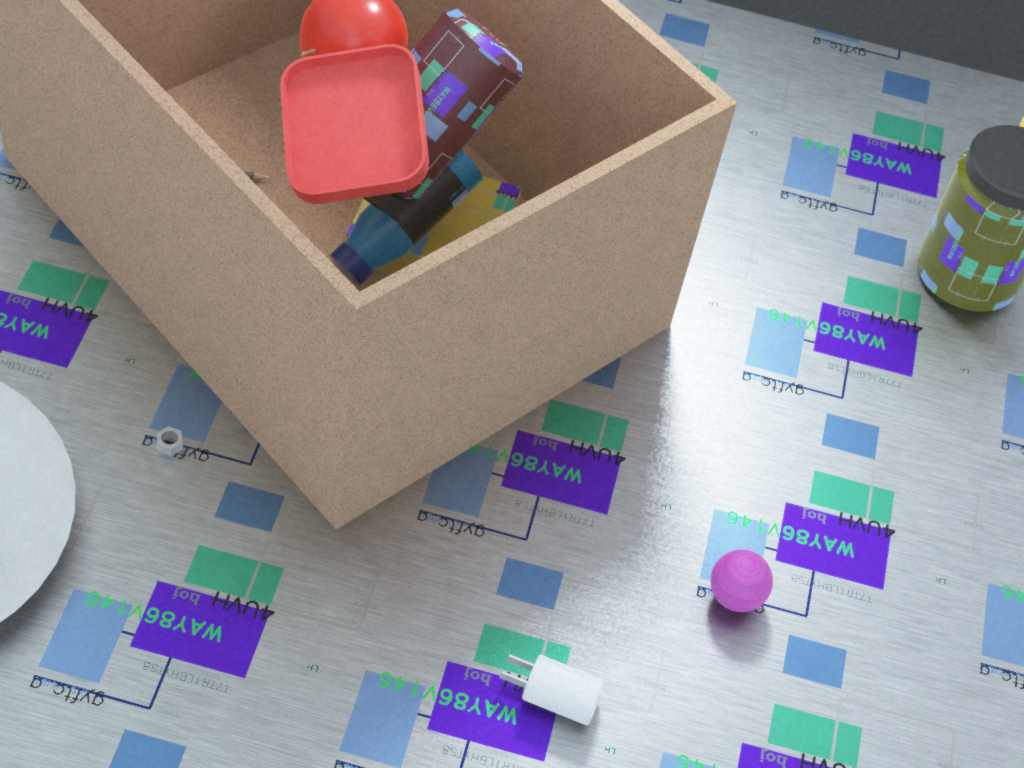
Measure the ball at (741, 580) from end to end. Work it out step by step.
Physical span: about 3.9 cm
Opposite edges: (741, 549), (741, 611)
Apparent span = 611 - 549 = 62 px
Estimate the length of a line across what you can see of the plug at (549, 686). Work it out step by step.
Physical span: about 2.8 cm
Opposite edges: (541, 706), (559, 662)
Apparent span = sqrt((559 - 541)^2 + (706 - 662)^2) = 48 px
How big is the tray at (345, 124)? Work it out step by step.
Physical span: about 9.0 cm
Opposite edges: (284, 134), (423, 113)
Apparent span = sqrt((423 - 284)^2 + (134 - 113)^2) = 141 px
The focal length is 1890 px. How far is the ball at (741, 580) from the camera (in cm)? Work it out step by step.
Distance = focal length * physical span / apparent span = 1890 * 3.9 / 62 = 118.9 cm
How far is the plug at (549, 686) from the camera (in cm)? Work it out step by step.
Distance = focal length * physical span / apparent span = 1890 * 2.8 / 48 = 110.2 cm
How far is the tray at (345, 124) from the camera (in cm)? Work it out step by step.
Distance = focal length * physical span / apparent span = 1890 * 9.0 / 141 = 120.6 cm
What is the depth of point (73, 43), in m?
1.18
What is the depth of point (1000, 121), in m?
1.53
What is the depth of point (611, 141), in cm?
129.1
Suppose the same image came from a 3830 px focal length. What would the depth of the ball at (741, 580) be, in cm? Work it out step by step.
Distance = focal length * physical span / apparent span = 3830 * 3.9 / 62 = 240.9 cm
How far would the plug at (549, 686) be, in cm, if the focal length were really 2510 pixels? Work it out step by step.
Distance = focal length * physical span / apparent span = 2510 * 2.8 / 48 = 146.4 cm
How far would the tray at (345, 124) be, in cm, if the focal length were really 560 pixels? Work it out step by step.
Distance = focal length * physical span / apparent span = 560 * 9.0 / 141 = 35.7 cm
